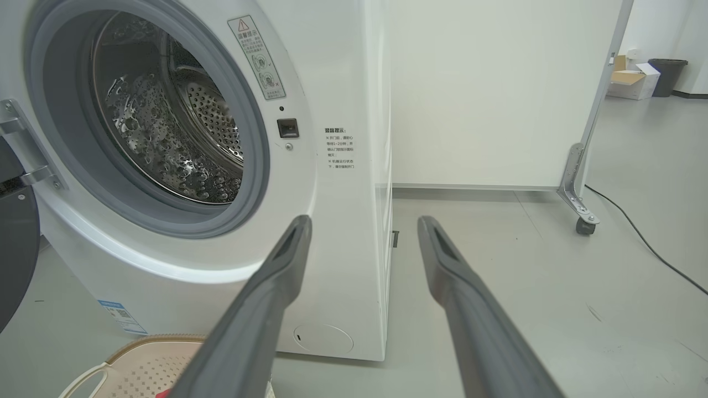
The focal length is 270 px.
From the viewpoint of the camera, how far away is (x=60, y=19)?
259 millimetres

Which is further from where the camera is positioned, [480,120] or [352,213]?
[480,120]

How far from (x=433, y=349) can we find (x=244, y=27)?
0.593 metres

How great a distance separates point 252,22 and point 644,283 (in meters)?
0.944

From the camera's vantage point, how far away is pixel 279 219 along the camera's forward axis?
361mm

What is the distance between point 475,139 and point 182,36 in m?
0.800

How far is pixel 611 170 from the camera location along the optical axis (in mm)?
1081

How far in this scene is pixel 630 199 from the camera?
2.977ft

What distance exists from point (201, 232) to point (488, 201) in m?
0.902

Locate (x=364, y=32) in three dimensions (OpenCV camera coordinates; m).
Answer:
(0.010, -0.139, 0.224)

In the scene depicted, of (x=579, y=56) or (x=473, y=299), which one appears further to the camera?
(x=579, y=56)

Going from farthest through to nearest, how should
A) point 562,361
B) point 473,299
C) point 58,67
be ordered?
point 562,361 > point 58,67 > point 473,299

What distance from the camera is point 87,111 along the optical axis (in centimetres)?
37.1

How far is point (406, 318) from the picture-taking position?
591mm

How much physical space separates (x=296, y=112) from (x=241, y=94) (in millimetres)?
58

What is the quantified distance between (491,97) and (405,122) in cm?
24.8

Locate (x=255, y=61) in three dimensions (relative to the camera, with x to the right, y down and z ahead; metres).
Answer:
(-0.094, -0.133, 0.259)

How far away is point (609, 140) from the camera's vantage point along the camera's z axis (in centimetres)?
135.6

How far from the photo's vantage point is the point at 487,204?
0.947 m

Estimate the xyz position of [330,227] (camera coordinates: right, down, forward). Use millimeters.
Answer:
(-27, 35, 332)

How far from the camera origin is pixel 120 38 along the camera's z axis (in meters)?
0.470

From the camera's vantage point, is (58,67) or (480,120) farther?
(480,120)

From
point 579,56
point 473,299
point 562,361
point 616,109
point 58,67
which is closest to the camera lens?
point 473,299
